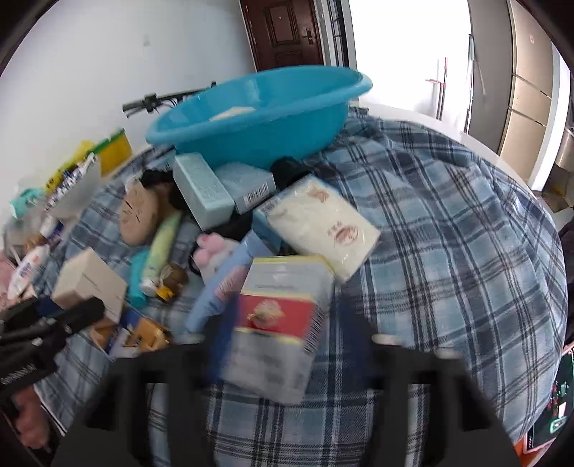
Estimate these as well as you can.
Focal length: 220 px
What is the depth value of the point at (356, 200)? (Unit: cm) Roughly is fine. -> 21 cm
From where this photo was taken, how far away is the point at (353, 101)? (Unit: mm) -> 435 mm
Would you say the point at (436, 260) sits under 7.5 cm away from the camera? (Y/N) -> N
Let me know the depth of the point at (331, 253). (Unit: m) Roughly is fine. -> 0.15 m
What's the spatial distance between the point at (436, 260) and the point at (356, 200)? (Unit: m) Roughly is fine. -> 0.10 m
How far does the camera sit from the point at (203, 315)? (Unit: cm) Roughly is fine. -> 14 cm
